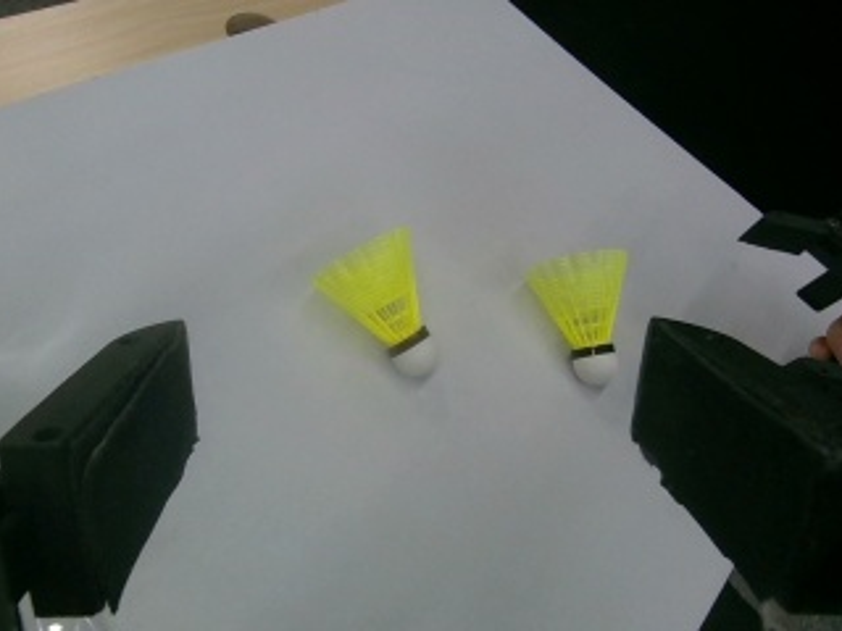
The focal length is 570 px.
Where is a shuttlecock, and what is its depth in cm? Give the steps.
Location: (577, 282)
Edge pixels: (576, 256), (576, 372)
Span in pixels = 372 - 256 = 116 px
Actual span: about 7.2 cm
Distance from the camera = focal length * actual span / span in pixels = 570 * 7.2 / 116 = 35.4 cm
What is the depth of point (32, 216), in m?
0.325
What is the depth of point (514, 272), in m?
0.398
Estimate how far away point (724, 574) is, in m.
0.330
